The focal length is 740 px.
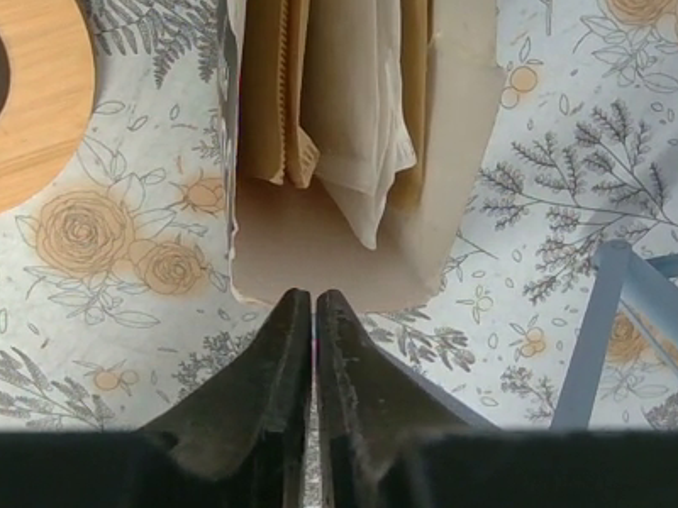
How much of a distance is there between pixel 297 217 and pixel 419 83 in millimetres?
49

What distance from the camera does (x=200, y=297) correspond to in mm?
340

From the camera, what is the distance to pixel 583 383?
0.839ft

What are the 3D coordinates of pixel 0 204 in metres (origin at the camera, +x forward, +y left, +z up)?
(0.276, 0.130, 0.019)

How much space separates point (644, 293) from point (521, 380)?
0.107 metres

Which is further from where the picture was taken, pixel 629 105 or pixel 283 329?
pixel 629 105

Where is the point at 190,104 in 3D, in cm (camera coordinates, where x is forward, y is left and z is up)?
(29.8, 6.1, 6.2)

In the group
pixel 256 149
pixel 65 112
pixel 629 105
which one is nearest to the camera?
pixel 256 149

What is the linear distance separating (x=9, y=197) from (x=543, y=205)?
0.778 feet

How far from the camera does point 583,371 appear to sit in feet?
0.859

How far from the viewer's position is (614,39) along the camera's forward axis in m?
0.323

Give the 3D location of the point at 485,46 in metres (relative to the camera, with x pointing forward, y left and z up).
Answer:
(0.184, -0.037, 0.053)

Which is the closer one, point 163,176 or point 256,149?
point 256,149

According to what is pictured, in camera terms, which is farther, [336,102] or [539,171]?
[539,171]

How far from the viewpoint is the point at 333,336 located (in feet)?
0.368

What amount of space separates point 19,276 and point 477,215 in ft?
0.688

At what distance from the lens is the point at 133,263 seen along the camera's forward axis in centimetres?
32.5

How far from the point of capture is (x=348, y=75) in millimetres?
188

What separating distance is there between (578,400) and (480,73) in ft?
0.395

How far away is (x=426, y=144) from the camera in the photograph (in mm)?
200

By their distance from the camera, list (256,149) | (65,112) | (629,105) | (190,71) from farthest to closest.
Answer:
1. (629,105)
2. (190,71)
3. (65,112)
4. (256,149)

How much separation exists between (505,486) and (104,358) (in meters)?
0.336

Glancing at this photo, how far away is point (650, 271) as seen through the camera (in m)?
0.319
